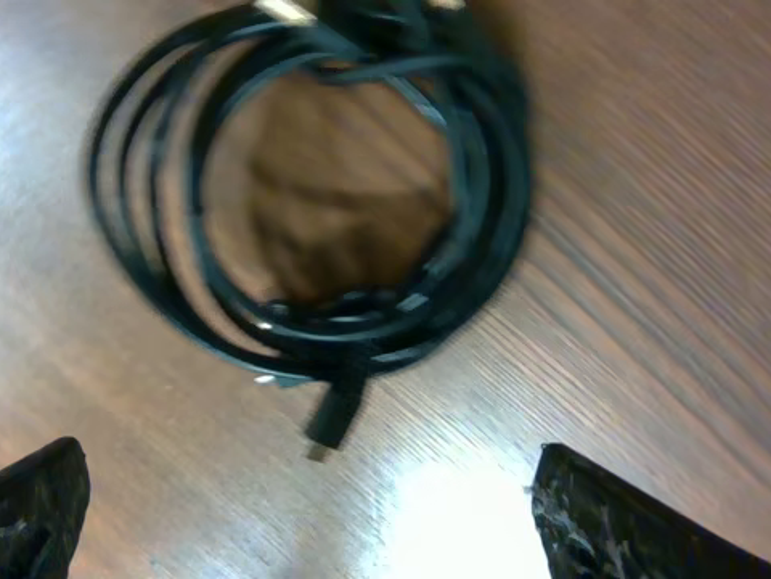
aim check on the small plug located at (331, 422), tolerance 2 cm no
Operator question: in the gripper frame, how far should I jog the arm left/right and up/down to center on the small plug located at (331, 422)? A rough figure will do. right 1 cm, then down 4 cm
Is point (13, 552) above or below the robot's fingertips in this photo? below
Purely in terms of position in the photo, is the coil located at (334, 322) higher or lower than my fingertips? higher
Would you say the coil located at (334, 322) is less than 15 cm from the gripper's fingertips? yes
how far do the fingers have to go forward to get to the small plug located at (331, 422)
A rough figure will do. 7 cm
